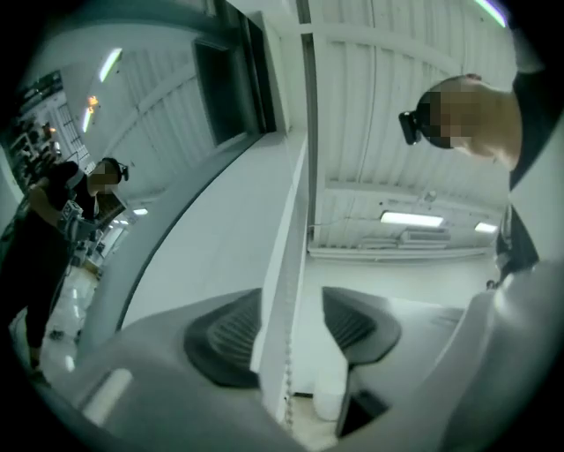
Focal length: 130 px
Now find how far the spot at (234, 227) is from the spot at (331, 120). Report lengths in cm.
Roughly 145.5 cm in a straight line.

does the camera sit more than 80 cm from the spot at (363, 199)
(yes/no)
yes

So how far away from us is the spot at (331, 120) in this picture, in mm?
The spot at (331, 120) sits about 1107 mm away.

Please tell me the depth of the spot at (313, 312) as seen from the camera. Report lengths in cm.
Approximately 202.7 cm.

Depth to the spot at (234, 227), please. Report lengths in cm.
31.3 cm from the camera.

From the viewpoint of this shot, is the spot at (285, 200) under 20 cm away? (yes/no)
no

